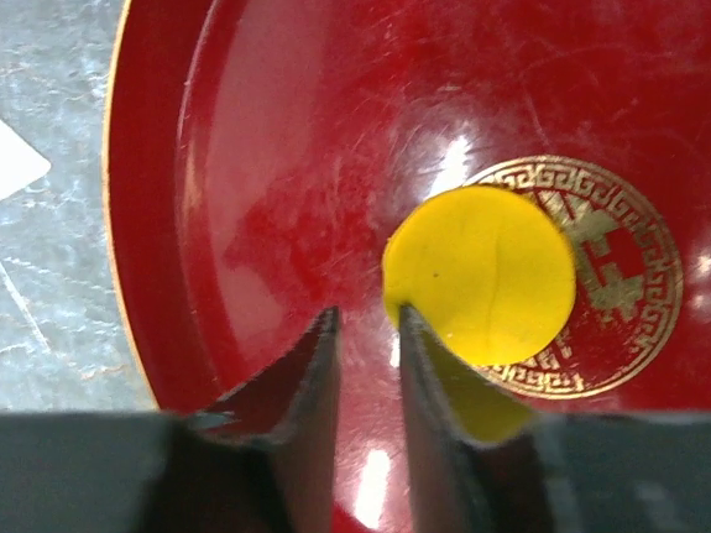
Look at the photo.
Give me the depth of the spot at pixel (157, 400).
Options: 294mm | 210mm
210mm
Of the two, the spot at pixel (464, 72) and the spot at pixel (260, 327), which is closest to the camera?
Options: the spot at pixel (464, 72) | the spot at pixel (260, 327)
the spot at pixel (464, 72)
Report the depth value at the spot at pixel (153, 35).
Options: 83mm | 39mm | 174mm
174mm
